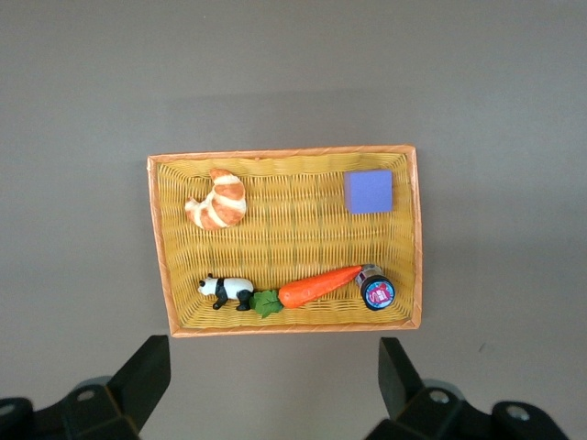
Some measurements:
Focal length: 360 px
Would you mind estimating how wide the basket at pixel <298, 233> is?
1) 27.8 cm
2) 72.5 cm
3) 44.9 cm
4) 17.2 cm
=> 1
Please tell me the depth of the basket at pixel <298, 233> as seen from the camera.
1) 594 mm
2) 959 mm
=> 1
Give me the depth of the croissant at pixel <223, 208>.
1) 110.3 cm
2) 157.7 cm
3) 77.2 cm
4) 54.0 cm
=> 4
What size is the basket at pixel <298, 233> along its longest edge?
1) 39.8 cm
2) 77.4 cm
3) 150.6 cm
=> 1
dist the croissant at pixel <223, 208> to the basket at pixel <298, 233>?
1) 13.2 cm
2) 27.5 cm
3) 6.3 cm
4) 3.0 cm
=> 1
